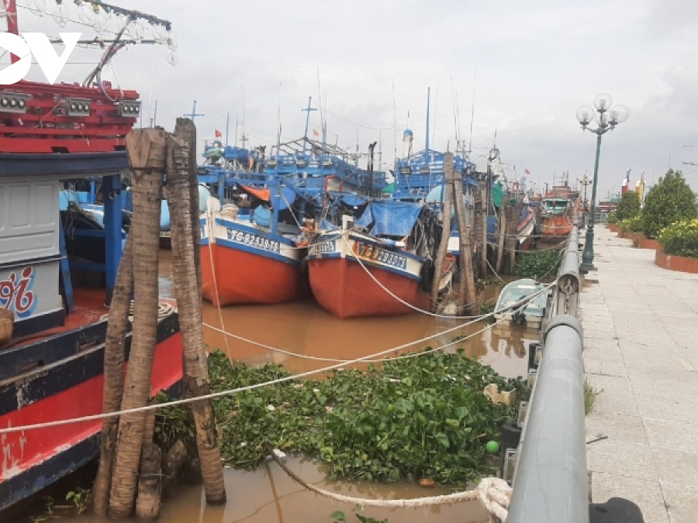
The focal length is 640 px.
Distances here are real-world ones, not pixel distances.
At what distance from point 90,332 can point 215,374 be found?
3648mm

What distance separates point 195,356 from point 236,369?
459 centimetres

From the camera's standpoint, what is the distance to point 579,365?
83.5 inches

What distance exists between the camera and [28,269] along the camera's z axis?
6067 millimetres

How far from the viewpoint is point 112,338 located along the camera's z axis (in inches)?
214

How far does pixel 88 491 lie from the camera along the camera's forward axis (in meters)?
6.01

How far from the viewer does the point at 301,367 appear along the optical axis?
37.1 feet

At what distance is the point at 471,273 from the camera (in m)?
15.4

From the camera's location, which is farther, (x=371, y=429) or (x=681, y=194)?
(x=681, y=194)

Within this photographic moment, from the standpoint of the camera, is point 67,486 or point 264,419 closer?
point 67,486

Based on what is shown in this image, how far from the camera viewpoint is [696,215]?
25034 mm

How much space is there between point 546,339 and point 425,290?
15707 millimetres

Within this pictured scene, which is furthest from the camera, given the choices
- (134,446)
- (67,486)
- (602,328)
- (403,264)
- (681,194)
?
(681,194)

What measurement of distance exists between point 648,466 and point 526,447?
4.27 meters

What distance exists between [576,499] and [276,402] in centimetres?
757

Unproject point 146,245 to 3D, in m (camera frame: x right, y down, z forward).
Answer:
(-1.65, -0.13, 5.29)

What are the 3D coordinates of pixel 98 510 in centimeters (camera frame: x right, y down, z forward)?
(-213, 213, 551)

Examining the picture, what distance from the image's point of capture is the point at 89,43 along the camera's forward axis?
25.5 ft

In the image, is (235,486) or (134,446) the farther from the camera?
(235,486)

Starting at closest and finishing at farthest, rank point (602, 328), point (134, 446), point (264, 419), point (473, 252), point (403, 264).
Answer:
point (134, 446) → point (264, 419) → point (602, 328) → point (403, 264) → point (473, 252)

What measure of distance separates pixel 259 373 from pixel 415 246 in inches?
388

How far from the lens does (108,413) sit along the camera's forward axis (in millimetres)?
5033

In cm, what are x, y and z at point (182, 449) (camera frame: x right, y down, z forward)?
(-158, 180, 615)
